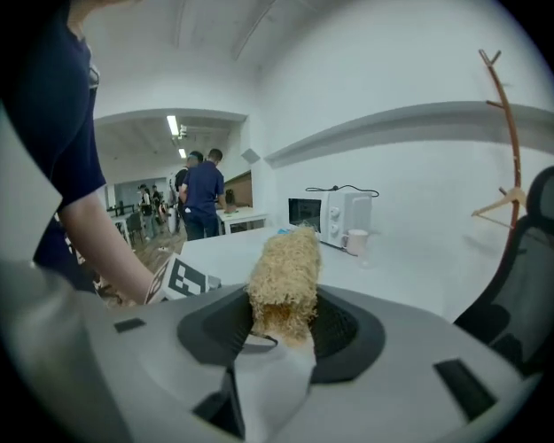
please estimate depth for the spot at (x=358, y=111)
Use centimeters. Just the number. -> 61.9
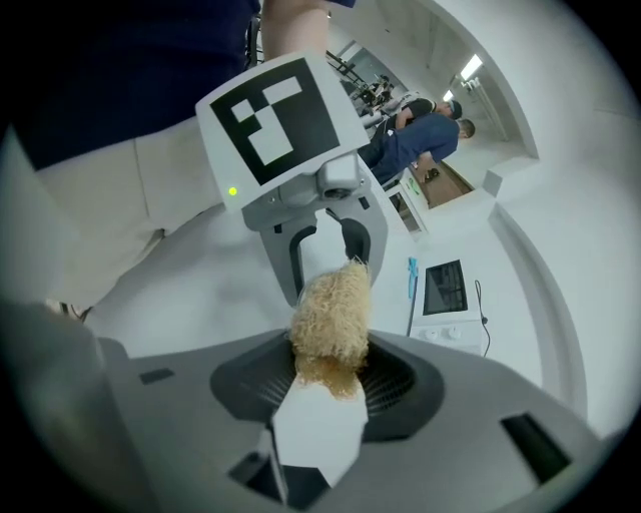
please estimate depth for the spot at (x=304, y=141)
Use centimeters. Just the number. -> 6.8
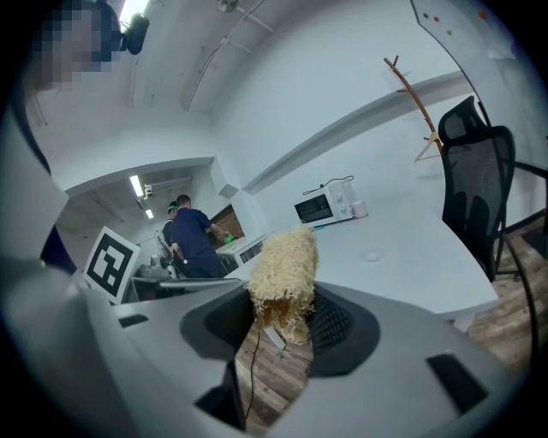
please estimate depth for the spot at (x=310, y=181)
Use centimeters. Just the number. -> 135.2
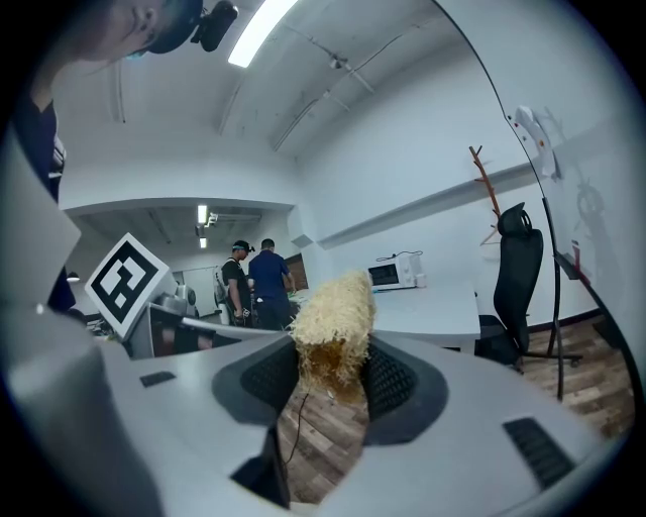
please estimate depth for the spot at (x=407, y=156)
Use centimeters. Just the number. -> 126.4
